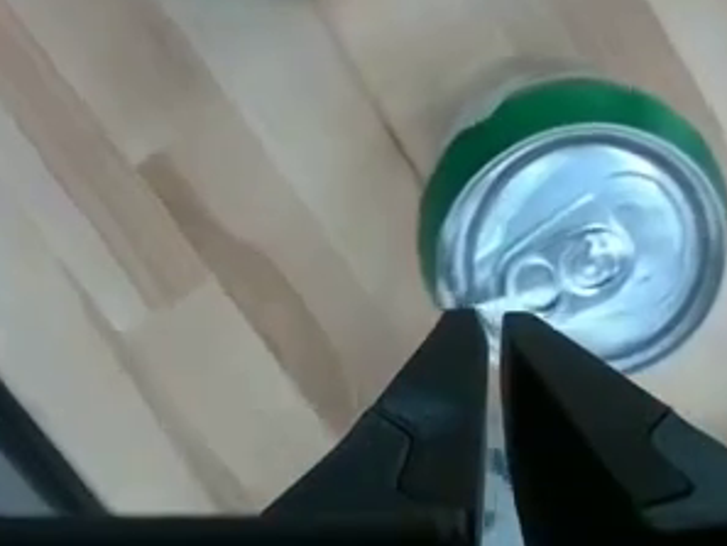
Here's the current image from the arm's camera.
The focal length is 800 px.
If you stretched a string from point (123, 348) straight to point (581, 290), how long would it be, in cm?
=> 21.3 centimeters
What's the distance between point (598, 30) and the green can at (581, 246), in cm?
=> The distance is about 13.1 centimeters.
Quick check: how far is point (216, 265) from point (679, 187), in cm?
=> That's roughly 19.2 centimeters.
Which sits further from the lens, the green can at (581, 246) or point (446, 407)?
=> The green can at (581, 246), I'd say.
does point (581, 290) sit further than 26 centimeters away from the lens
Return a boolean.
=> False
So which is further, point (618, 486) or point (123, 348)?
=> Point (123, 348).
Looking at this photo, what's the depth of point (216, 265), in cm?
=> Point (216, 265) sits about 29.7 centimeters away.
